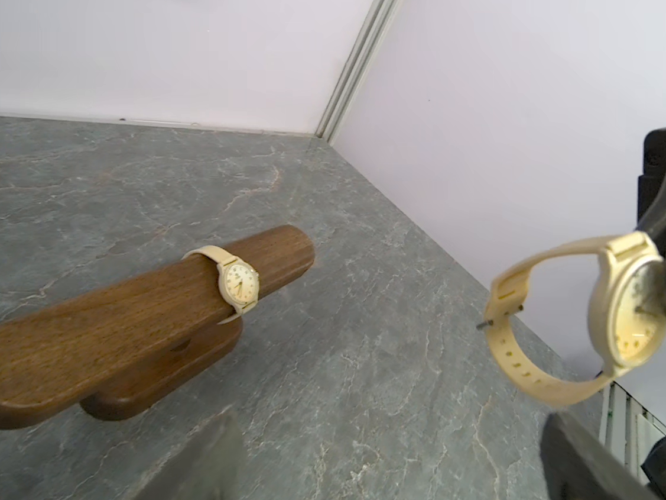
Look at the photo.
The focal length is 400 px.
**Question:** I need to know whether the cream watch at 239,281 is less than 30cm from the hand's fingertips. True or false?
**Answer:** True

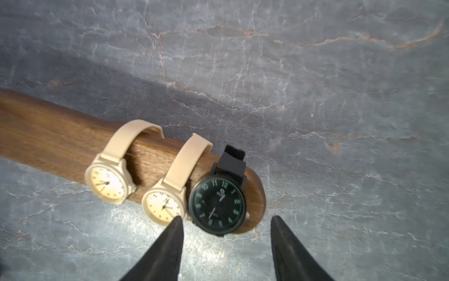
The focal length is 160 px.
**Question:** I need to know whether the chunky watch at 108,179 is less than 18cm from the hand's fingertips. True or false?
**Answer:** True

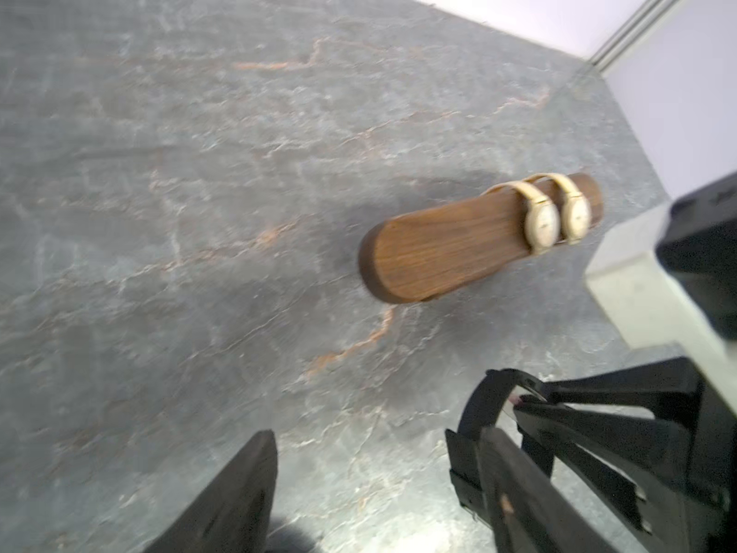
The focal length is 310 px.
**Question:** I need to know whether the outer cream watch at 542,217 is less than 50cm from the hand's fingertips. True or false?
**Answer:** True

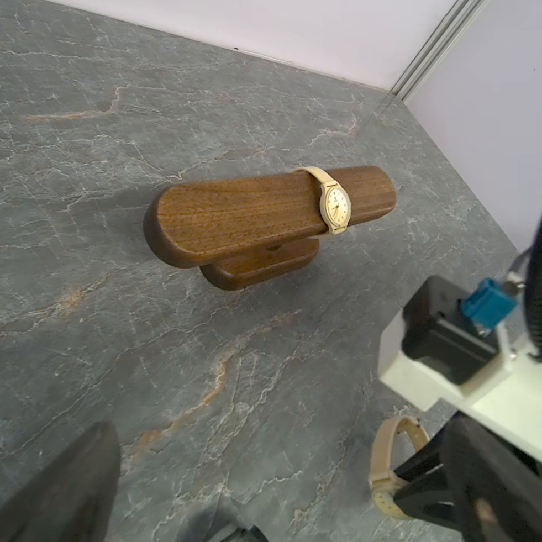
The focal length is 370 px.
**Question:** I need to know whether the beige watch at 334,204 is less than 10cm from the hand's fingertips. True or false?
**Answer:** False

